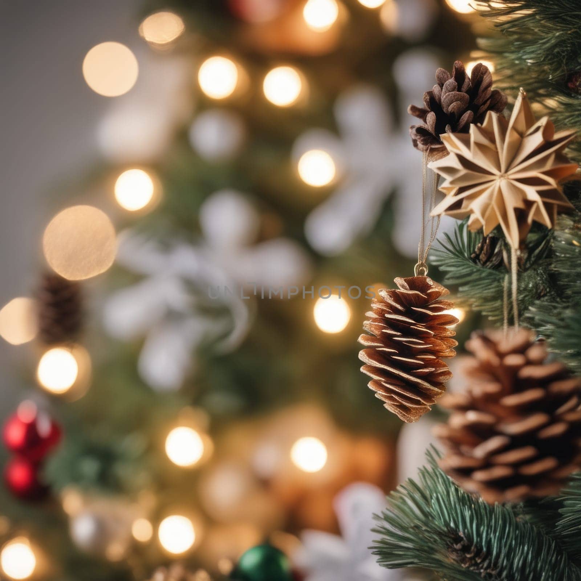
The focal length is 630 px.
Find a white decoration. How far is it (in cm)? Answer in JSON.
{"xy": [370, 163], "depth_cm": 57.7}
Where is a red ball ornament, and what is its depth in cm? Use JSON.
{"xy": [24, 479], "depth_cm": 61.5}
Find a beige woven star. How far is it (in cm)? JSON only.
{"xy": [505, 173], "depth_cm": 32.6}
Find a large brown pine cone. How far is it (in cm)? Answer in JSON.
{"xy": [409, 346], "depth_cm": 35.1}
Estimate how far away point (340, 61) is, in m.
0.613
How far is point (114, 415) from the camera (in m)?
0.625
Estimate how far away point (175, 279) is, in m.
0.584
